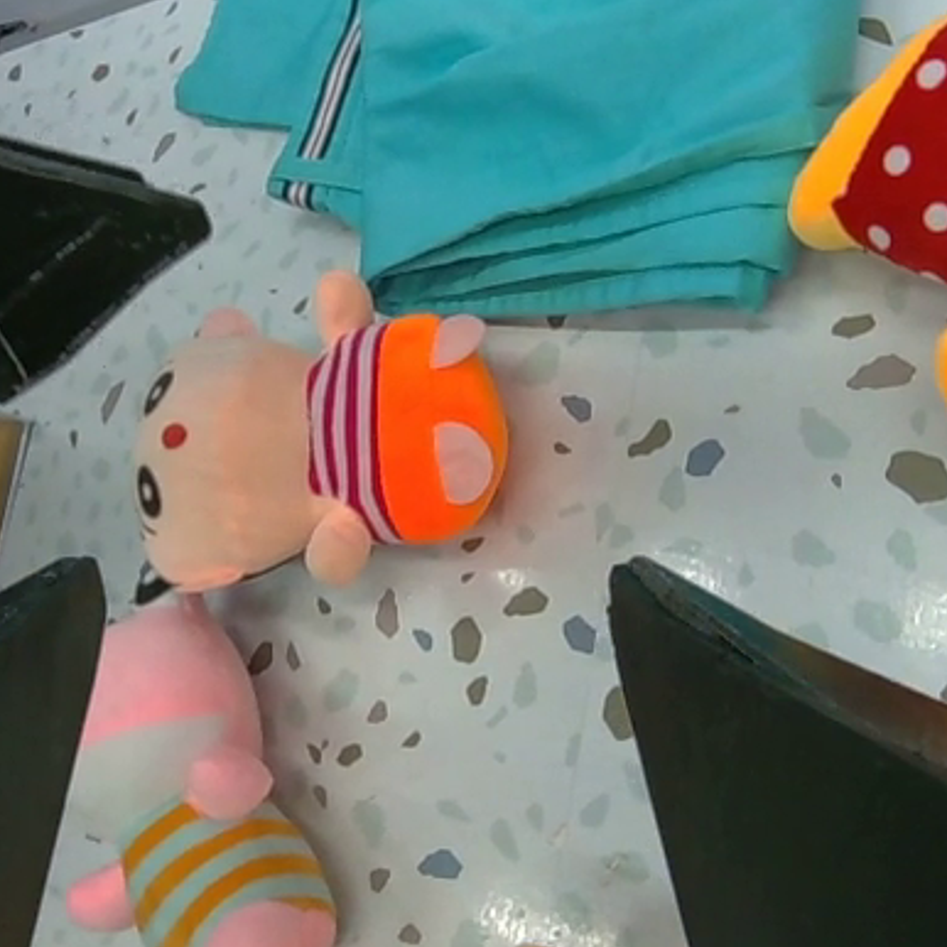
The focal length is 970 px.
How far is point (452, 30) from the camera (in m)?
0.42
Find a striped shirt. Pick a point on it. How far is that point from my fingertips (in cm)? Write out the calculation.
Where the fingertips would meet: pixel (351, 577), depth ≈ 14.9 cm
Striped shirt: pixel (197, 869), depth ≈ 36.7 cm
Ahead = object depth − fingertip depth = 36.7 − 14.9 = 21.8 cm
Right of the fingertips ≈ -6.1 cm
Down from the fingertips ≈ 13.8 cm
Straight-line distance = √(ahead² + right² + down²) = √(21.8² + (-6.1)² + 13.8²) = 26.5 cm
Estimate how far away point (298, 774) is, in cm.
43.1
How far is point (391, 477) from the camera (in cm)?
36.3
